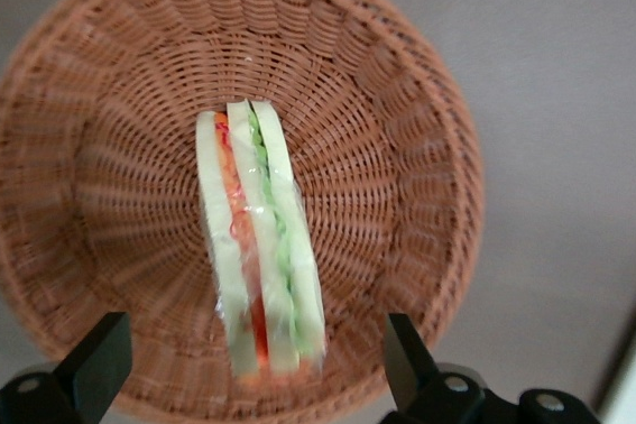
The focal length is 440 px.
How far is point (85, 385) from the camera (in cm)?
11.6
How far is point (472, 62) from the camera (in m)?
0.284
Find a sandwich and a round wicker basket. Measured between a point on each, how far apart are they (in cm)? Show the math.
Sandwich: at (258, 238), depth ≈ 21.4 cm
Round wicker basket: at (403, 108), depth ≈ 25.7 cm
Gap in the image plane ≈ 10.9 cm
Depth gap = 25.7 − 21.4 = 4.3 cm
Distance = √(gap in the image plane² + depth gap²) = √(10.9² + 4.3²) = 11.7 cm
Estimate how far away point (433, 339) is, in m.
0.258
